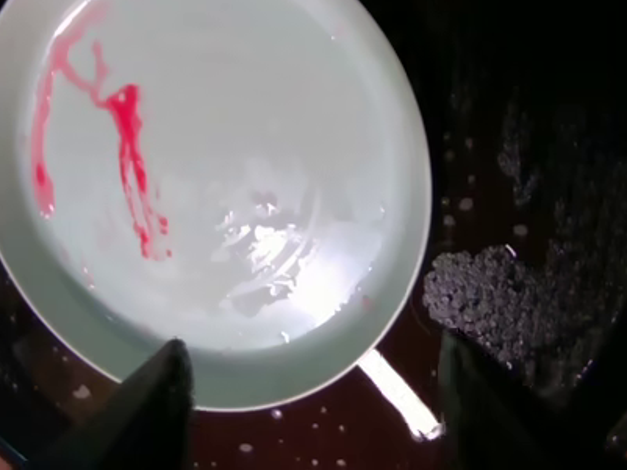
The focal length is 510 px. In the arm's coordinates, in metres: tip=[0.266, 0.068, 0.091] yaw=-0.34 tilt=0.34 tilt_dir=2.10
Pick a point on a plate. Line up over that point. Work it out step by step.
Plate: at (197, 145)
Spot straight below the gripper: (372, 234)
Offset right in the picture ≈ -0.069 m
Offset up in the picture ≈ 0.030 m
Picture right, in the arm's axes = (cos(yaw), sin(yaw)) = (cos(-0.34), sin(-0.34)) = (0.943, -0.333)
Picture up, in the arm's axes = (-sin(yaw), cos(yaw)) = (0.333, 0.943)
Move = offset right × picture right + offset up × picture up = -0.069 × (0.943, -0.333) + 0.030 × (0.333, 0.943) = (-0.055, 0.051) m
Target = tip + move = (0.266, 0.068) + (-0.055, 0.051) = (0.211, 0.119) m
Distance to move = √((-0.055)² + 0.051²) = 0.075 m
Lined up before the move (within 0.02 m)? 0.075 ≥ 0.02, so no
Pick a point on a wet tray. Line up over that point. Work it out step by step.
Wet tray: at (588, 145)
Spot straight below the gripper: (372, 234)
Offset right in the picture ≈ 0.069 m
Offset up in the picture ≈ 0.034 m
Picture right, in the arm's axes = (cos(yaw), sin(yaw)) = (cos(-0.34), sin(-0.34)) = (0.943, -0.333)
Picture up, in the arm's axes = (-sin(yaw), cos(yaw)) = (0.333, 0.943)
Move = offset right × picture right + offset up × picture up = 0.069 × (0.943, -0.333) + 0.034 × (0.333, 0.943) = (0.076, 0.009) m
Target = tip + move = (0.266, 0.068) + (0.076, 0.009) = (0.342, 0.077) m
Distance to move = √(0.076² + 0.009²) = 0.077 m
Lined up before the move (within 0.02 m)? 0.077 ≥ 0.02, so no
